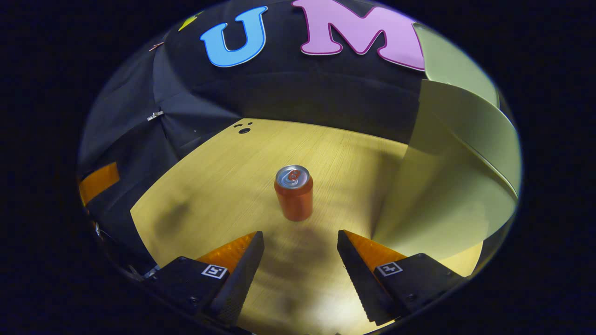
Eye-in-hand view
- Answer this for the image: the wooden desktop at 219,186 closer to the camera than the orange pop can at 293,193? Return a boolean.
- false
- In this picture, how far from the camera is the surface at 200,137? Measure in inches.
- roughly 28.5 inches
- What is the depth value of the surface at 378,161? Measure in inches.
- roughly 15.7 inches
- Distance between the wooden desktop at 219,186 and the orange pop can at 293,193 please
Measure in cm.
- roughly 27.4 centimetres
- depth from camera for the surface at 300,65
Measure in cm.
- roughly 33.9 centimetres
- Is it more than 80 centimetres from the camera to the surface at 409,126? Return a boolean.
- false
